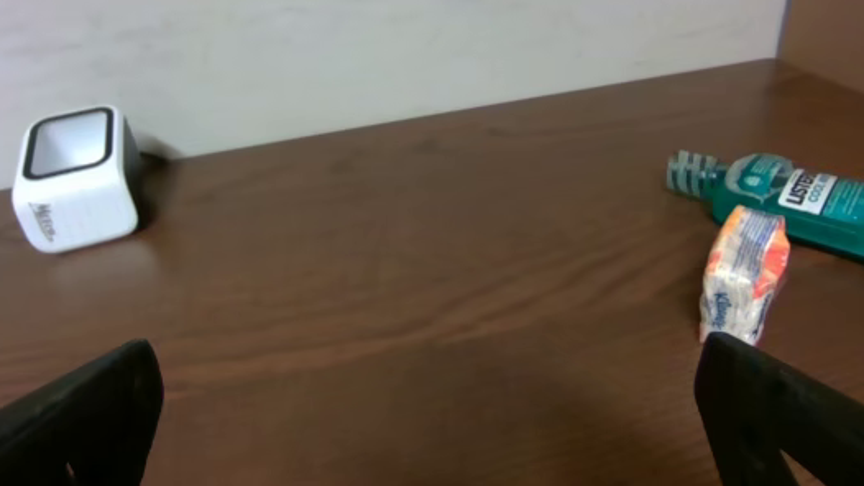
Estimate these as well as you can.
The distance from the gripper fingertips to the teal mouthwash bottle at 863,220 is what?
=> roughly 14.4in
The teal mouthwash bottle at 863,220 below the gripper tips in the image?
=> no
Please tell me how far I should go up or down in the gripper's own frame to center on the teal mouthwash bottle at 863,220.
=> down: 3.2in
